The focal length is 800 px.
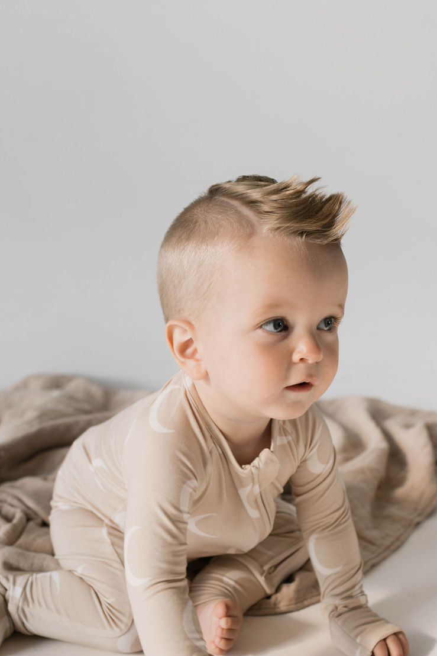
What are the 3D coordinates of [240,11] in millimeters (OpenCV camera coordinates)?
(52, -726, 1873)

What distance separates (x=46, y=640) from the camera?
3.46 ft

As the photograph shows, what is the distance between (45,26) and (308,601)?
148 cm

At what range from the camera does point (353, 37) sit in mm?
1842

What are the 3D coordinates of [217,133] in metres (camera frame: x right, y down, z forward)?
(0.00, -0.46, 1.93)

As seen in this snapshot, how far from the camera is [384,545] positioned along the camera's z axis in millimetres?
1262

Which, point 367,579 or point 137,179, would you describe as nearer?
point 367,579

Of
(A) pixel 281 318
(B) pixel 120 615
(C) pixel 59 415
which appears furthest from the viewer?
(C) pixel 59 415

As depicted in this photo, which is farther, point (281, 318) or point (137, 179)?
point (137, 179)

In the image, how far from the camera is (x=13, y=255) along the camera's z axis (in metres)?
2.03

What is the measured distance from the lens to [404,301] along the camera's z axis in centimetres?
195

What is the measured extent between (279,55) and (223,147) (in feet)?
0.80

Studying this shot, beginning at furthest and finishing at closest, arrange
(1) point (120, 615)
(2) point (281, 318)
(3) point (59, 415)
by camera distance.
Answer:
(3) point (59, 415) → (1) point (120, 615) → (2) point (281, 318)

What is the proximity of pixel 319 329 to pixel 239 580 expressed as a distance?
41 centimetres

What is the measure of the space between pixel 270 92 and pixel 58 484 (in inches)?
44.0

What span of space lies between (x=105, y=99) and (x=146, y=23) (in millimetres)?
196

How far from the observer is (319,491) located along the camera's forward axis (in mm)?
1032

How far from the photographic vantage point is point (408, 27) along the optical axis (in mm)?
1814

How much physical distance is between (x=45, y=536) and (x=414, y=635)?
0.60m

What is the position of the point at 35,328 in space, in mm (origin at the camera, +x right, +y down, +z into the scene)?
(-475, 3, 2067)

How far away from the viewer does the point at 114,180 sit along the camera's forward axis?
1971 millimetres

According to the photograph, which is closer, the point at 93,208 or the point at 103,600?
the point at 103,600

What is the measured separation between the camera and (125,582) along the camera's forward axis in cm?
102
